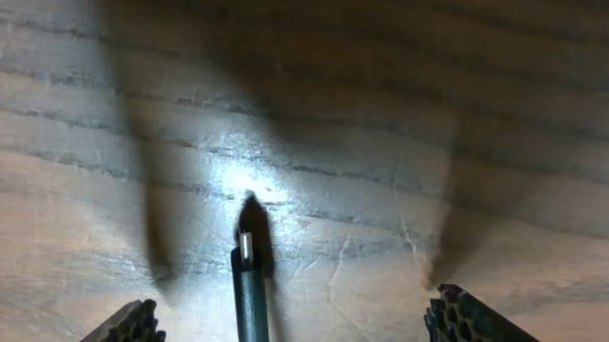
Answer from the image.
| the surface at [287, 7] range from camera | 0.070 meters |
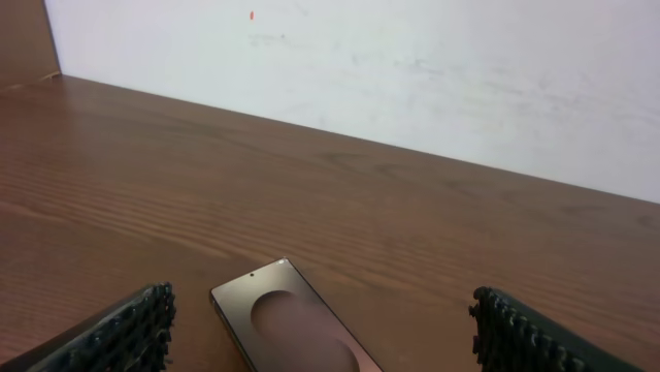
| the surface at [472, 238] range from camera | 0.425 meters |
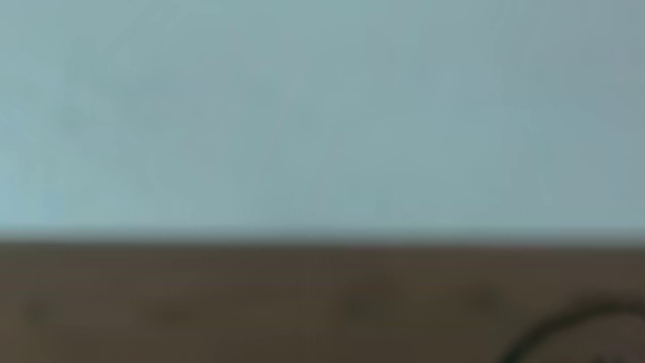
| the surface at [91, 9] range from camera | 0.530 meters |
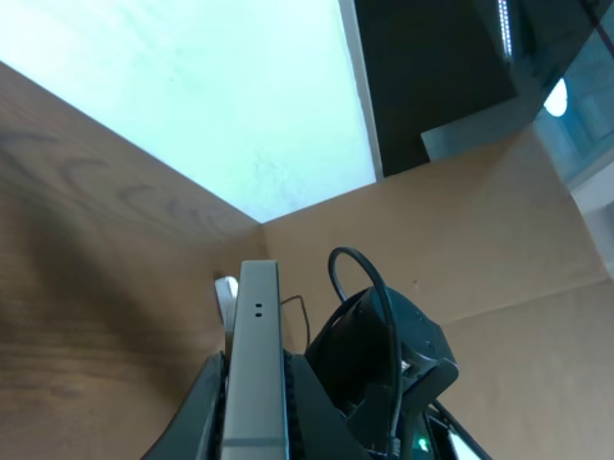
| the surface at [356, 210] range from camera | 1.179 meters |
